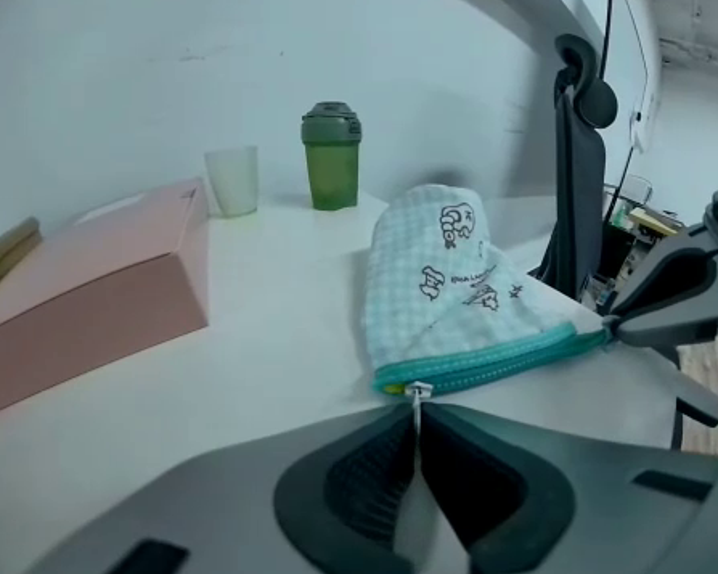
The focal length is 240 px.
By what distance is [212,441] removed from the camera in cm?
10.1

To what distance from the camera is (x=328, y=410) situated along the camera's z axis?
114 millimetres

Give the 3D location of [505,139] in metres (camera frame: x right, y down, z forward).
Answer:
(0.553, -0.603, 0.754)

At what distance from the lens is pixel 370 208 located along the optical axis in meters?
0.38

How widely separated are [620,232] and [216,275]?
2660 millimetres

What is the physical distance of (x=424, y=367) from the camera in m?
0.12

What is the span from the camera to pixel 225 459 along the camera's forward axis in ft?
0.37

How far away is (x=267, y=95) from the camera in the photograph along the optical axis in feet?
1.40

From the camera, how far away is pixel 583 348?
0.12 meters

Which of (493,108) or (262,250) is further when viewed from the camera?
(493,108)

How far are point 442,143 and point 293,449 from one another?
824 millimetres

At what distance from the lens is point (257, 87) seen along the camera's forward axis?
1.339ft

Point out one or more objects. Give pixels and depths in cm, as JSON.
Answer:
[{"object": "pouch", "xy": [447, 278], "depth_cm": 15.9}]

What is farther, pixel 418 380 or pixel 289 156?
pixel 289 156

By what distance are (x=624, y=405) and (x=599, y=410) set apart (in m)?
0.02

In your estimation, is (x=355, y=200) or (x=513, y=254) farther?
(x=513, y=254)

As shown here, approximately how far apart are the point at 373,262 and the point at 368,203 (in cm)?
26.3

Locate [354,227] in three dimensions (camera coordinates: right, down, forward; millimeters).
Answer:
(-8, -77, 314)
